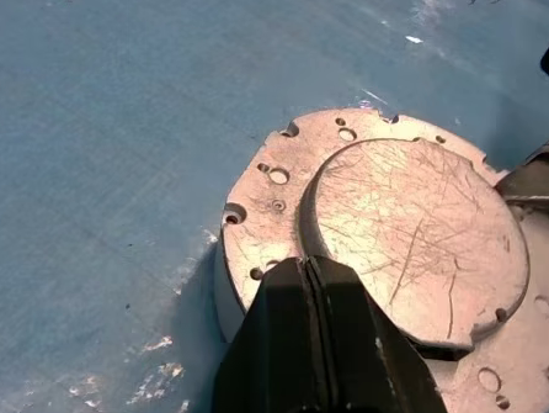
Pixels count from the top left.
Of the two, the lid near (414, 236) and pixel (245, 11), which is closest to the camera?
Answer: The lid near (414, 236).
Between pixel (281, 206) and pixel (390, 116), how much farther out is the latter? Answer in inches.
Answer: Approx. 3.8 inches.
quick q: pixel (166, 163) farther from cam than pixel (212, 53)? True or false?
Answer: False.
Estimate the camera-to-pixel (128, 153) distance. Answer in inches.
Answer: Approx. 6.0 inches.
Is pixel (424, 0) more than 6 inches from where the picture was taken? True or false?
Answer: True.
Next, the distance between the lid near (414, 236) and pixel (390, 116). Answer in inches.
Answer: Approx. 4.4 inches.
